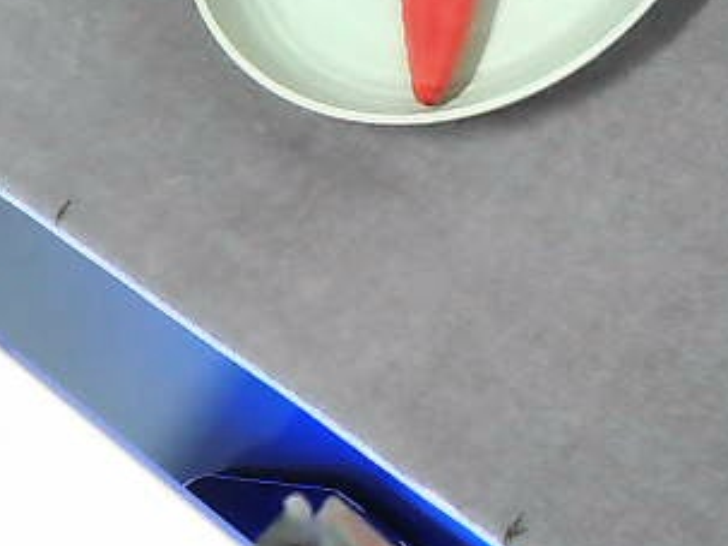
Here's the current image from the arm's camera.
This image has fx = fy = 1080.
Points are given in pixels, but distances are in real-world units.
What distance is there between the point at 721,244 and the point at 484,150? roughly 88 millimeters
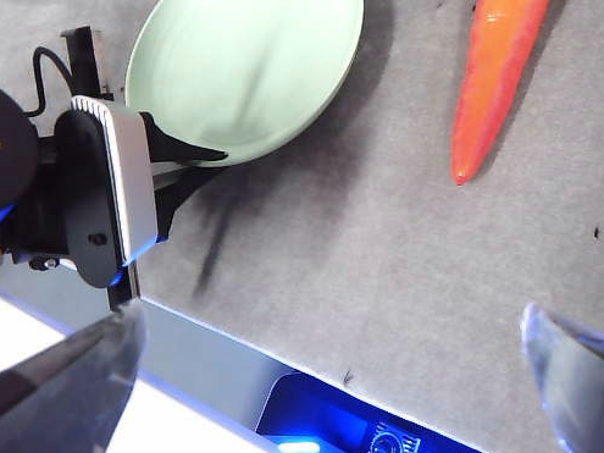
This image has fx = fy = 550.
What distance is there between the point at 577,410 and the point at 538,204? roughly 216 millimeters
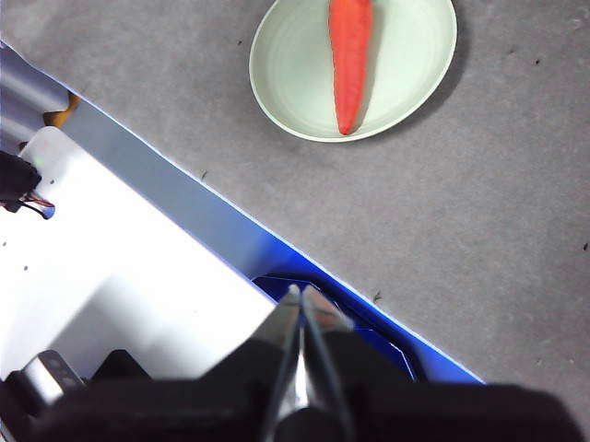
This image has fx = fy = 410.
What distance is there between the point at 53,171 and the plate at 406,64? roughly 414 millimeters
